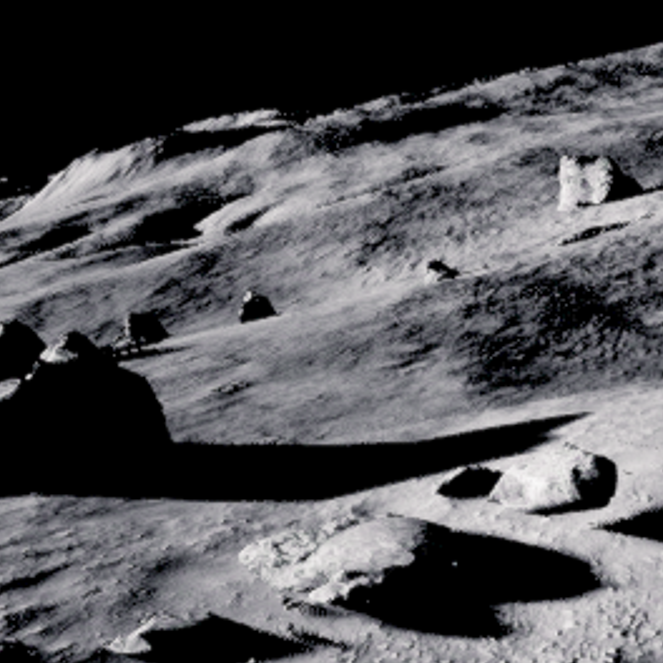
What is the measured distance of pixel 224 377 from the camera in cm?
2035

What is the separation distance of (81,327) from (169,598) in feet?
207

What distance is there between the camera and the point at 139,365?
24829 mm

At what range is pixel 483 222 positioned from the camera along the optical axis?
77160 mm

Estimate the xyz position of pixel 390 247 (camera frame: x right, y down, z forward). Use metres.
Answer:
(5.08, -8.20, 75.74)

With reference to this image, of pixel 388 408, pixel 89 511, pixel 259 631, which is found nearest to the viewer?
pixel 259 631

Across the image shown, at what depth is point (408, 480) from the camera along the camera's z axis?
31.1 feet

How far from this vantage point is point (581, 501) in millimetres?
6138

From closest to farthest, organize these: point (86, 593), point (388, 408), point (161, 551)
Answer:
point (86, 593), point (161, 551), point (388, 408)

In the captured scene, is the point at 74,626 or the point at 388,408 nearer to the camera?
the point at 74,626

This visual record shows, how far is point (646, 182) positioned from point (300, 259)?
34172mm

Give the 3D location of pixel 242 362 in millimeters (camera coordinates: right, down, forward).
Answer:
(-2508, 721, 21939)

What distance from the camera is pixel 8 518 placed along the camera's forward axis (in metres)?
9.48

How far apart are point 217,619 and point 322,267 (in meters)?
68.2

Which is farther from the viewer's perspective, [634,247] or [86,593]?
[634,247]

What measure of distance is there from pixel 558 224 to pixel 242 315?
97.2 feet

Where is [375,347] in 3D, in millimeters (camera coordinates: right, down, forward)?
(1005, 273, 21701)

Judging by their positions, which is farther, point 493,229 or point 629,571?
point 493,229

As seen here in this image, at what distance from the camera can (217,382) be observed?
65.3 feet

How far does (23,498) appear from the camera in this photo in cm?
1078

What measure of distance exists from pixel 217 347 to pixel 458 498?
17.5m

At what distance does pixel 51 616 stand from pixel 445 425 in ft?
26.2

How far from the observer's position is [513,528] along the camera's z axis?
737 cm
